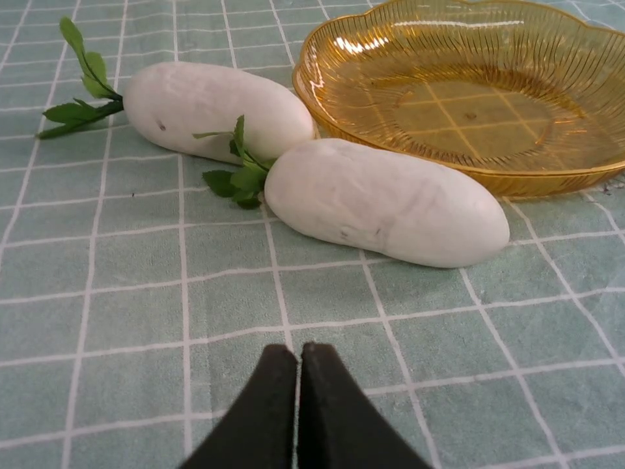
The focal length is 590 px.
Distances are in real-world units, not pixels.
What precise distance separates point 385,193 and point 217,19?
352 millimetres

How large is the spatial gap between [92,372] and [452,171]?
0.201 m

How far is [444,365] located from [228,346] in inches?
3.88

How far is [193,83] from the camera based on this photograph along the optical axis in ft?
1.165

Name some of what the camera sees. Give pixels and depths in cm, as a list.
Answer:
- amber plate (493,117): 43.2 cm

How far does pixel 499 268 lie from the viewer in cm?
31.6

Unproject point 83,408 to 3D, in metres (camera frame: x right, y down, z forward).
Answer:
(-0.096, 0.073, 0.243)

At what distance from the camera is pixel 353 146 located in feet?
1.044

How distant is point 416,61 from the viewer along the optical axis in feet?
1.569

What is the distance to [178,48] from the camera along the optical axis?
51.4 cm

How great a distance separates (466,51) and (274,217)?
9.48 inches

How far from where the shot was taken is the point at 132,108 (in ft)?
1.220

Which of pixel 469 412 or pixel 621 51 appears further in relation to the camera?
pixel 621 51

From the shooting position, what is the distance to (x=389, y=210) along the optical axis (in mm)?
292

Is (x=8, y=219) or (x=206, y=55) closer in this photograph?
(x=8, y=219)

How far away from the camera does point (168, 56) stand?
0.501 meters

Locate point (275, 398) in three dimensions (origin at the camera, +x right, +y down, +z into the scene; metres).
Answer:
(-0.006, 0.026, 0.091)

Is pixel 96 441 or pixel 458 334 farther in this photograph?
pixel 458 334
